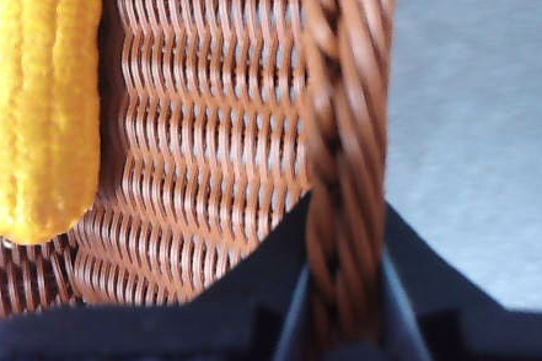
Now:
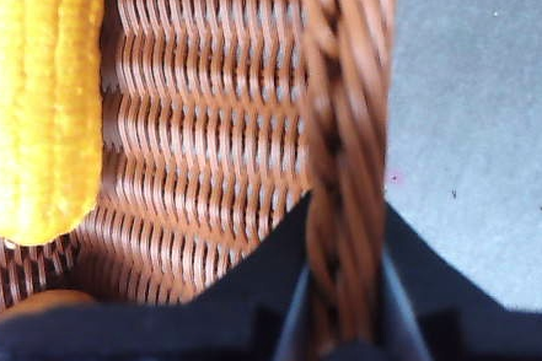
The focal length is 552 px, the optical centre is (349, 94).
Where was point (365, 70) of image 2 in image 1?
moved
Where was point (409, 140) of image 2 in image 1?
out of view
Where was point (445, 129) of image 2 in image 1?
out of view
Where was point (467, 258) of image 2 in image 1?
out of view
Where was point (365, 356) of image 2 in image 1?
on the gripper
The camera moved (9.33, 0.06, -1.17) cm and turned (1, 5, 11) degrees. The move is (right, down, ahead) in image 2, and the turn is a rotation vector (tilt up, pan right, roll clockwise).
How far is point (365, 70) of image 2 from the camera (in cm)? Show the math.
In image 1: it moved, so can't triangulate
Depth by eye ≈ 9.0 cm
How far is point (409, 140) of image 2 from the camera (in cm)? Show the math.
In image 1: out of view, so can't triangulate
Depth by eye ≈ 33.9 cm
